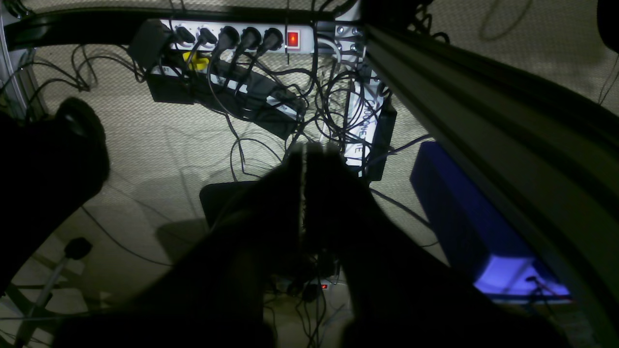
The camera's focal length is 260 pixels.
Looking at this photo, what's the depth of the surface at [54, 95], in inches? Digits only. 24.3
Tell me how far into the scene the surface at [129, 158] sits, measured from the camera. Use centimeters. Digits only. 71.5
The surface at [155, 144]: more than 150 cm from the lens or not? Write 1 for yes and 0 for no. 0
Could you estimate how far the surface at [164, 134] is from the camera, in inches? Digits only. 26.3
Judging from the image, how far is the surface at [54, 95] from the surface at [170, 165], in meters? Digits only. 0.298
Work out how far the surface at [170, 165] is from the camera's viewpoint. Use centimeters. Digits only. 72.4
